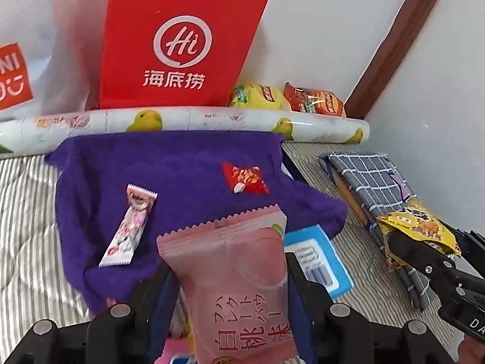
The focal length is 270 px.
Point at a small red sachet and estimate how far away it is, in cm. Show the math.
Position in the image: (245, 178)
Edges: (224, 177), (263, 179)
Apparent size = sqrt((263 - 224)^2 + (179 - 177)^2) = 39 px
Real size: about 5.6 cm
Depth = focal length * real size / apparent size = 270 * 5.6 / 39 = 38.8 cm
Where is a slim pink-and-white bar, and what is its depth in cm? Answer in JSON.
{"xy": [129, 228], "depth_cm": 26.6}
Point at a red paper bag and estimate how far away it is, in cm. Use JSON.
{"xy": [181, 35], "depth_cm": 32.9}
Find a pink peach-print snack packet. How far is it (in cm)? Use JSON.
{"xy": [234, 294], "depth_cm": 11.3}
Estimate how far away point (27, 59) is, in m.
0.234
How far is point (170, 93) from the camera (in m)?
0.402
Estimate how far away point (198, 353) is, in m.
0.106
